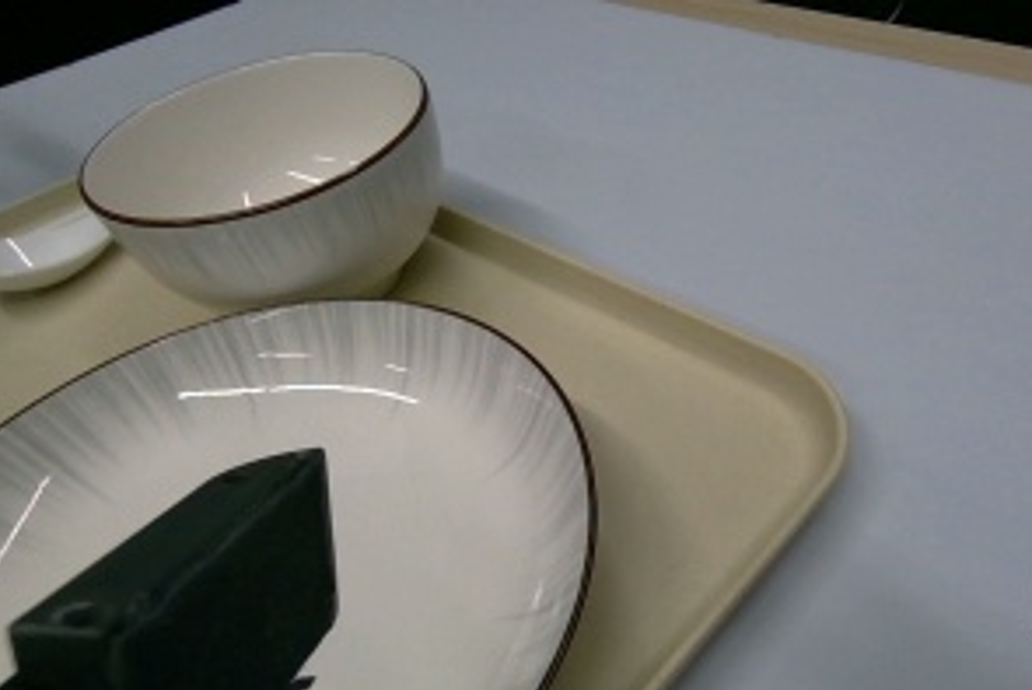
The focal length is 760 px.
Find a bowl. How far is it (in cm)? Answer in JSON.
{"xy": [208, 169], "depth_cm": 28.4}
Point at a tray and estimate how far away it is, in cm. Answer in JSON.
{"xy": [711, 418], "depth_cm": 22.7}
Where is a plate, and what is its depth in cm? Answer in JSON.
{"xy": [383, 380], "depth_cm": 24.8}
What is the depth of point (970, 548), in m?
0.192
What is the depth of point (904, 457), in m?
0.214
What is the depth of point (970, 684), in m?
0.169
